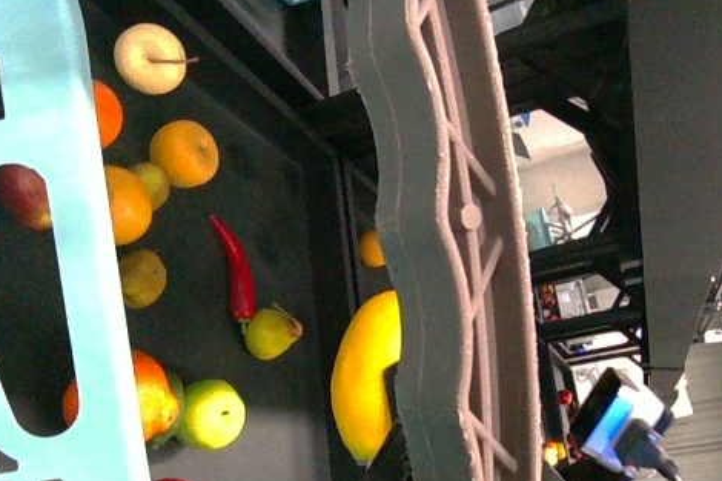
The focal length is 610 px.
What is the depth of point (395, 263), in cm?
7.1
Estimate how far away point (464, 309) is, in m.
0.067
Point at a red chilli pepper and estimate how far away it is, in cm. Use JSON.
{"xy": [241, 283], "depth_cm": 83.7}
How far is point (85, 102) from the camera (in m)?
0.239
